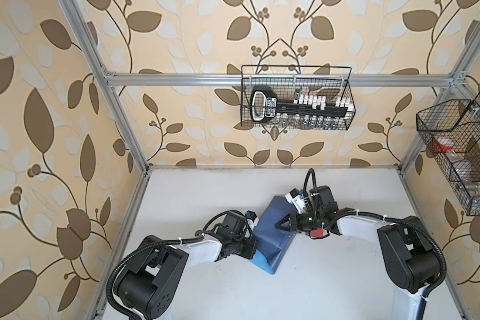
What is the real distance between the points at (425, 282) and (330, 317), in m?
0.39
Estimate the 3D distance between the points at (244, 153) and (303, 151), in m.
0.26
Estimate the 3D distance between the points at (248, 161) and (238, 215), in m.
0.52
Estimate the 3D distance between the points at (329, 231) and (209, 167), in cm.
68.5
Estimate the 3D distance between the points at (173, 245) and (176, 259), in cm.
5.8
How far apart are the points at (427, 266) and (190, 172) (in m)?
0.97
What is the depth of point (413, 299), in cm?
55.5
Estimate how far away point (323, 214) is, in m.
0.80
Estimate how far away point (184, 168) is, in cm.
122.6
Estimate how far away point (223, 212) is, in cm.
88.8
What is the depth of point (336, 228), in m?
0.74
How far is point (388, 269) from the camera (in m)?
0.56
